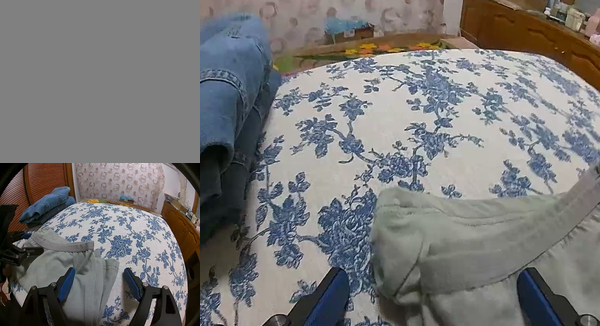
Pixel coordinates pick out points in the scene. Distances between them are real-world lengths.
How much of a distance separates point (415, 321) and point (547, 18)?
184.1cm

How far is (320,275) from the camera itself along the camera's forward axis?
11.2cm

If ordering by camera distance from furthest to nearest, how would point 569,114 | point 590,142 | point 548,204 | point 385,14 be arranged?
point 385,14 > point 569,114 > point 590,142 > point 548,204

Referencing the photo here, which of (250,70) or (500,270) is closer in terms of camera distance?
(500,270)

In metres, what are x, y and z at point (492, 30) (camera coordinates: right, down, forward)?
(0.653, -1.043, 1.581)

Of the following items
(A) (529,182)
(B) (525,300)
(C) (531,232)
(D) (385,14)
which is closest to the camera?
(B) (525,300)

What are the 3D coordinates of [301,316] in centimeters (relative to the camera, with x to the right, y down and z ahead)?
(-3.7, 5.1, 6.8)

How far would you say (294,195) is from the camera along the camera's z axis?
15.0 centimetres

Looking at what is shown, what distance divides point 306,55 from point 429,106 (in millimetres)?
1069

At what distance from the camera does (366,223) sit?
5.31 inches

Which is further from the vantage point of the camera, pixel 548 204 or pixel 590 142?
pixel 590 142

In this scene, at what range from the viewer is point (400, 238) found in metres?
0.101

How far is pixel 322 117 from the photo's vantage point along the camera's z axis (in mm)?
212

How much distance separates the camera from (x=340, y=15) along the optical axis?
1567mm

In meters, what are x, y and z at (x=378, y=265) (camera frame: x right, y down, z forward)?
(-0.010, 0.044, 0.100)

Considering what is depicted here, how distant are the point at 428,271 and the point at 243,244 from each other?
4.59 inches

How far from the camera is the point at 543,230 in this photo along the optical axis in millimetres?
115

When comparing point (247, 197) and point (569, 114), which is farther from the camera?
point (569, 114)

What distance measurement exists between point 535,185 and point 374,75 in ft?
0.672

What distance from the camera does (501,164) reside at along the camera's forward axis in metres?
0.169

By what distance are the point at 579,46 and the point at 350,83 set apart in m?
1.357

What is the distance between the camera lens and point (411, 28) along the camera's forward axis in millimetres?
1789

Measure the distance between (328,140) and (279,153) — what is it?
42 mm
